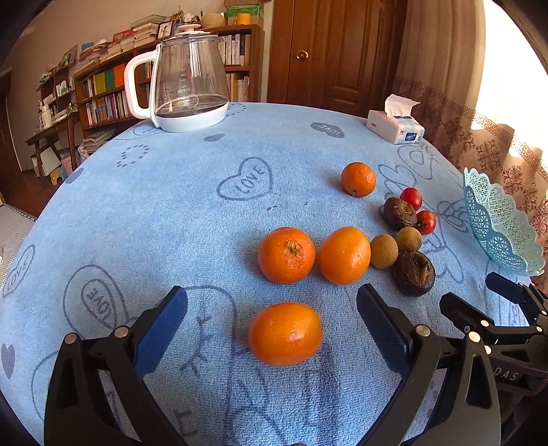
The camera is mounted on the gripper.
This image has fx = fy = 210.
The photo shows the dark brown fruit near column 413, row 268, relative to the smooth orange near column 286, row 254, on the right.
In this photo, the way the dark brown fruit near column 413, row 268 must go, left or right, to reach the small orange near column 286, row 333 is left.
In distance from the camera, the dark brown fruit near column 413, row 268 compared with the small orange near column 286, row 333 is farther.
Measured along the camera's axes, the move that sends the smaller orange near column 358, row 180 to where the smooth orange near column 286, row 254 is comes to 0.082 m left, 0.066 m down and 0.076 m back.
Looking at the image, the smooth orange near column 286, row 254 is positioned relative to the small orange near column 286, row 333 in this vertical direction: up.
